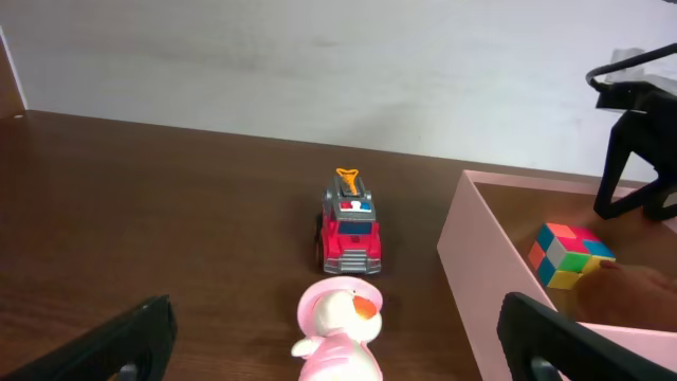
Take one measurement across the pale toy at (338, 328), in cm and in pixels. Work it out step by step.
Actual span ≈ 5.9 cm
Endpoints: (300, 328), (380, 328)
Span in the image = 380 - 300 = 80 px
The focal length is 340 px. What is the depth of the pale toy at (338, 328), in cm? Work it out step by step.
Distance = focal length · actual span / span in the image = 340 · 5.9 / 80 = 25.1 cm
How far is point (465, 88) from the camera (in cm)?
57.3
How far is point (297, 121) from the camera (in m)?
0.612
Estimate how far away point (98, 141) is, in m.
0.547
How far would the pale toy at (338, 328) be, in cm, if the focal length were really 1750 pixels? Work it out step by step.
Distance = focal length · actual span / span in the image = 1750 · 5.9 / 80 = 129.1 cm
